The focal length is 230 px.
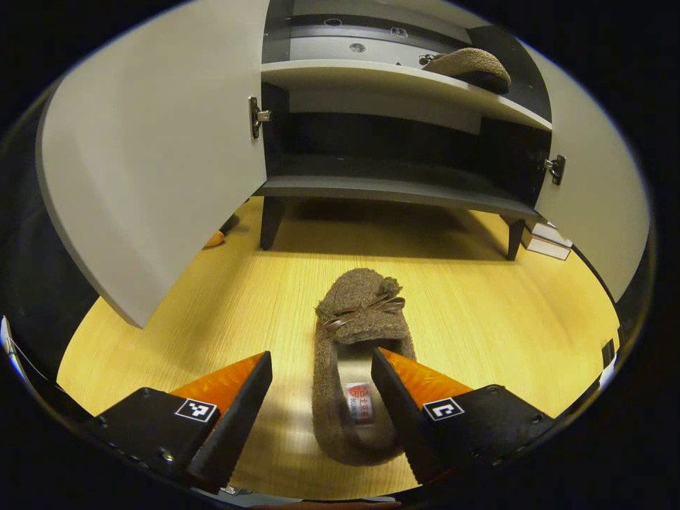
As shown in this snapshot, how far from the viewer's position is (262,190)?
22.9cm

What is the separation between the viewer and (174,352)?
16.1 cm

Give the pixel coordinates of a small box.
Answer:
(544, 244)

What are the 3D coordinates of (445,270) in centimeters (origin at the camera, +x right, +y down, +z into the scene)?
(14.5, 2.3, 28.6)

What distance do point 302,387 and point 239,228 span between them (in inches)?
11.95

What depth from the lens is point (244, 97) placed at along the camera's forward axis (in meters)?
0.148

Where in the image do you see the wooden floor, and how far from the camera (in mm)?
(482, 312), 224 mm

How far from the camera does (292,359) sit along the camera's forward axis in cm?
17.9

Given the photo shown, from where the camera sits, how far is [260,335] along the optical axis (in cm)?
19.6

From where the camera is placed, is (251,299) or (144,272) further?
(251,299)

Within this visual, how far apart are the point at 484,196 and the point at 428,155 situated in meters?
0.200

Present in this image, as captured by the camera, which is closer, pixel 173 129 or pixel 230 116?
pixel 173 129

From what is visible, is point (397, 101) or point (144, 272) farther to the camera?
point (397, 101)

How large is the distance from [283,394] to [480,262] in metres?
0.328

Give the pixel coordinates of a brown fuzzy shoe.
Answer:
(355,333)

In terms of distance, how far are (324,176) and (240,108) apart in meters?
0.141

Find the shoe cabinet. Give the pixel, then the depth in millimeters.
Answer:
(397, 188), 247 millimeters

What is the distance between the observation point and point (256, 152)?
0.203 meters

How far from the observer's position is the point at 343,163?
0.329m

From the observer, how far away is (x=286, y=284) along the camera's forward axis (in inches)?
10.05

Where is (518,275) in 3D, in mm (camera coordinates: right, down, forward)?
(297, 36, 286)
